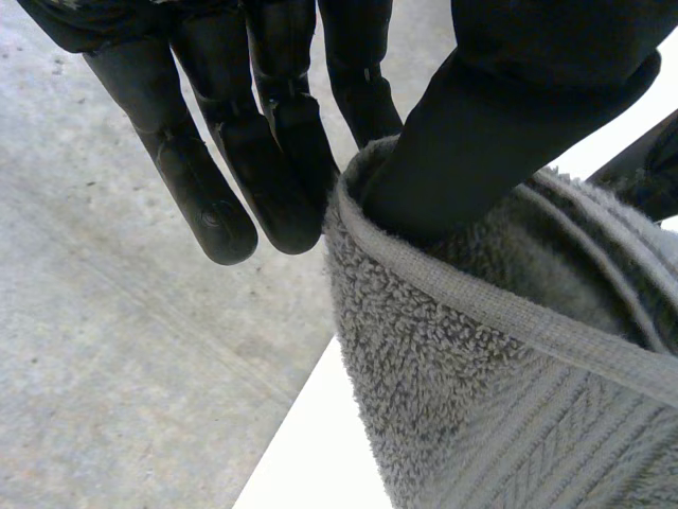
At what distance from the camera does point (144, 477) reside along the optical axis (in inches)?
20.71

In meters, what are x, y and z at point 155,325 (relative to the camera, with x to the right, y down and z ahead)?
(-0.256, 0.093, 0.573)

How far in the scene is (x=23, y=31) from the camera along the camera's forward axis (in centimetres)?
57.1

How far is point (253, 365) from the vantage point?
62.8 cm

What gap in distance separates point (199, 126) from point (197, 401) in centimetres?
42.4

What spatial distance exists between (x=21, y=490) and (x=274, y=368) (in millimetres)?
326

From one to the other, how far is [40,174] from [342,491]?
542 mm

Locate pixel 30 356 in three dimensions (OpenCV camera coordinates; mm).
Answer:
(-373, 119, 496)

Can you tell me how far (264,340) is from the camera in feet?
2.12

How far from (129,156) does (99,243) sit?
138 mm

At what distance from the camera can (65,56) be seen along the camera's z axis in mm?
590

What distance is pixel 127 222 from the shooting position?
1.916 ft

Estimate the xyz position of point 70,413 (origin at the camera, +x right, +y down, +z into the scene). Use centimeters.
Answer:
(-32.9, 18.9, 50.3)

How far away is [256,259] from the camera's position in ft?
2.20

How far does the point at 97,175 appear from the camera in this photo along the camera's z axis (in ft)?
1.90

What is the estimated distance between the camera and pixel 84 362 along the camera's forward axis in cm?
52.2

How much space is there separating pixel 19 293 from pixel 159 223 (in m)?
0.19

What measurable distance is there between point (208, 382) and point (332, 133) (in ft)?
1.64
